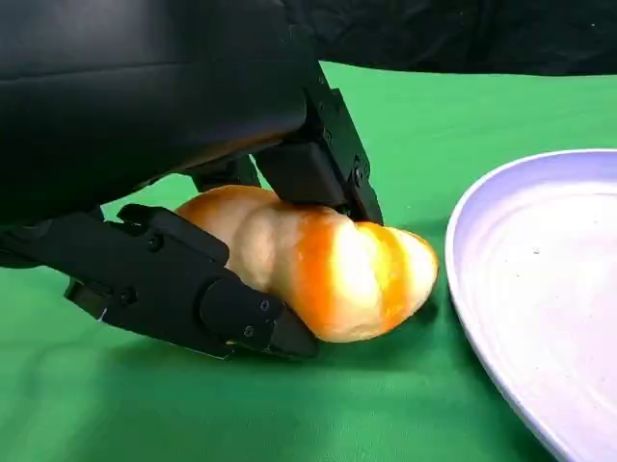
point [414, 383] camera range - 13.0 centimeters.
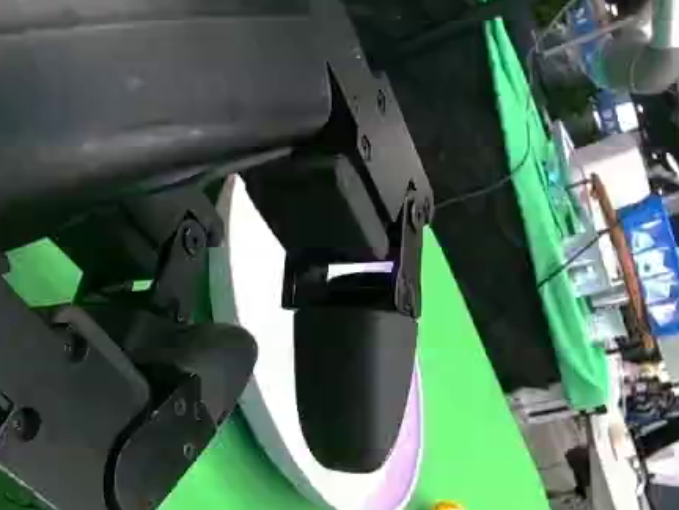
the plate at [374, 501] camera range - 29.5 centimeters.
